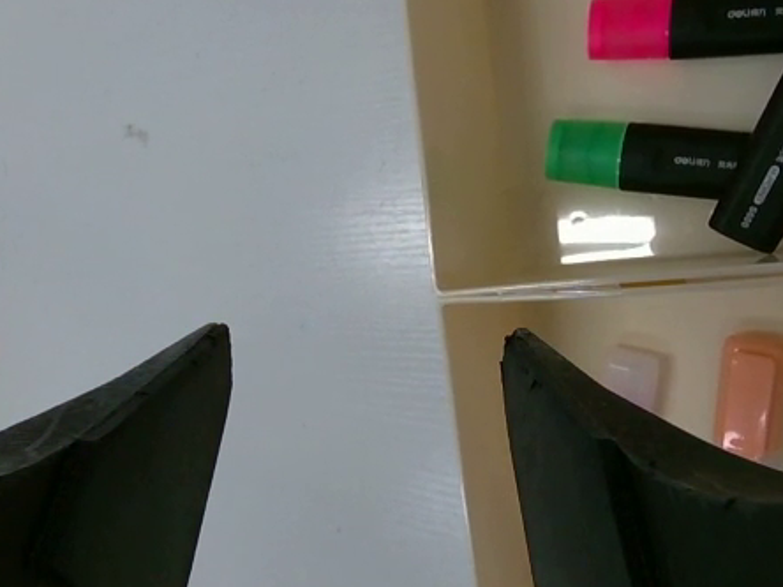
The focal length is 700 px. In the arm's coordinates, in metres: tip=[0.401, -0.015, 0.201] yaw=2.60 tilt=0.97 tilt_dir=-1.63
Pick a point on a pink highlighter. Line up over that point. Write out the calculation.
Pink highlighter: at (746, 18)
Going straight down, the gripper lands at: (554, 293)
Gap right in the image ≈ 0.052 m
Gap up in the image ≈ 0.098 m
Image right, in the arm's axes = (cos(yaw), sin(yaw)) = (cos(2.60), sin(2.60)) = (-0.857, 0.516)
Image up, in the arm's axes = (-sin(yaw), cos(yaw)) = (-0.516, -0.857)
Move = gap right × image right + gap up × image up = 0.052 × (-0.857, 0.516) + 0.098 × (-0.516, -0.857) = (-0.095, -0.057) m
Target = tip + move = (0.401, -0.015) + (-0.095, -0.057) = (0.306, -0.072) m
Length of the move = √((-0.095)² + (-0.057)²) = 0.111 m
Lined up before the move (within 0.02 m)? 0.111 ≥ 0.02, so no
